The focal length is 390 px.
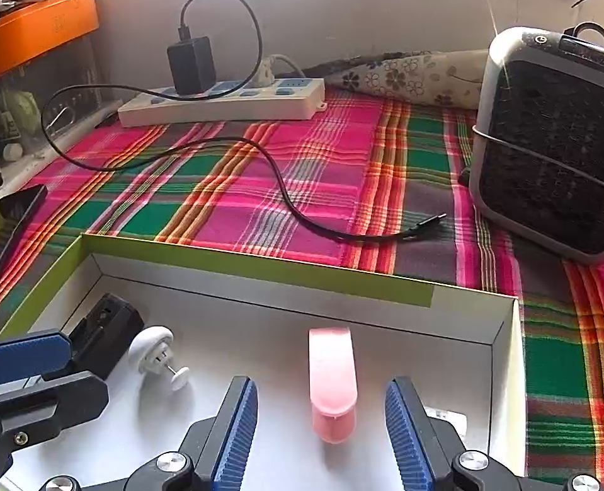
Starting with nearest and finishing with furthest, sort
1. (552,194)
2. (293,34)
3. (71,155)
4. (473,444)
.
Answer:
1. (473,444)
2. (552,194)
3. (71,155)
4. (293,34)

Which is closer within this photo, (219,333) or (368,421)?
(368,421)

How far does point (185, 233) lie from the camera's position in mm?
256

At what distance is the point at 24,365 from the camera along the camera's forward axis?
4.93 inches

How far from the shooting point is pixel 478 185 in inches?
8.92

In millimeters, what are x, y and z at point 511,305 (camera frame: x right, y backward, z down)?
(90, -147, 24)

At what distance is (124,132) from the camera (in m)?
0.444

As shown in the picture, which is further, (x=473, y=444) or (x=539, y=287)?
(x=539, y=287)

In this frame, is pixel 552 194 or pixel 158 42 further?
pixel 158 42

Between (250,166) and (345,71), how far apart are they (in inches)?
8.62

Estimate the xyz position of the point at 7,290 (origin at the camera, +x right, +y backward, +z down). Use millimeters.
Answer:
(-232, -238, 27)

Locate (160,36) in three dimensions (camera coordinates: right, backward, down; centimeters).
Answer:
(-21.2, -49.7, -31.9)

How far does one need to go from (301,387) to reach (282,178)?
0.180 meters

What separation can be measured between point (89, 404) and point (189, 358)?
0.068m

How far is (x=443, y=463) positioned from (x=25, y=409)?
0.406 ft

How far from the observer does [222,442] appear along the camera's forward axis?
0.082 metres

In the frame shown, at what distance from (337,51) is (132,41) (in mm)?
324

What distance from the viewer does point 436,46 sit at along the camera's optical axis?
41.3 centimetres

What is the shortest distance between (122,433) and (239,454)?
0.097 meters

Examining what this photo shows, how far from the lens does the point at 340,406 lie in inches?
5.10

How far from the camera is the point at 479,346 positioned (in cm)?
16.8

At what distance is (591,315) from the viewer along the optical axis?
0.176m

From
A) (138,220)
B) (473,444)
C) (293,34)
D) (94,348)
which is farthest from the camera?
(293,34)
